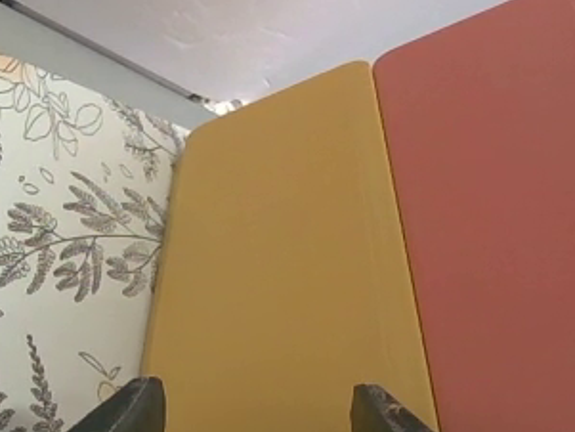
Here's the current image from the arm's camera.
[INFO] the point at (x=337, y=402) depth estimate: 157 millimetres
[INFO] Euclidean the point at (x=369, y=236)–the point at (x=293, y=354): 38 millimetres
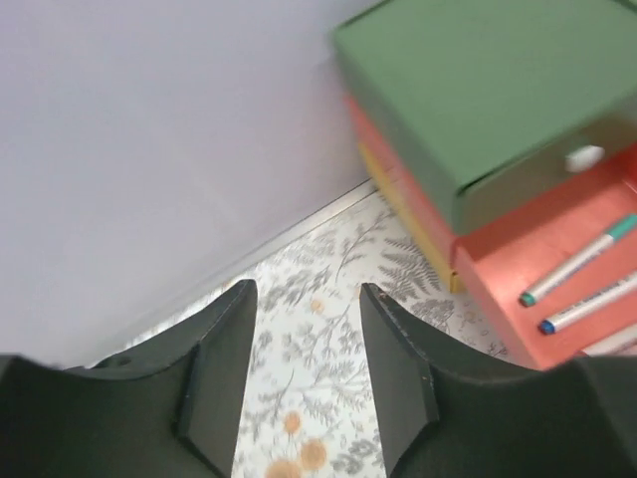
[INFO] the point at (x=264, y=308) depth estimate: 494 millimetres
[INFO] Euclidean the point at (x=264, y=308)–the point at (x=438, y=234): 247 millimetres
